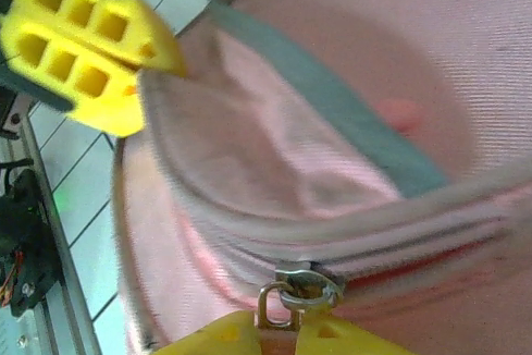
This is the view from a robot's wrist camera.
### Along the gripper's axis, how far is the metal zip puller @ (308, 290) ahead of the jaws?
Estimated 0.6 centimetres.

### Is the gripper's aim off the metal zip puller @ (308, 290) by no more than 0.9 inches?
Yes.

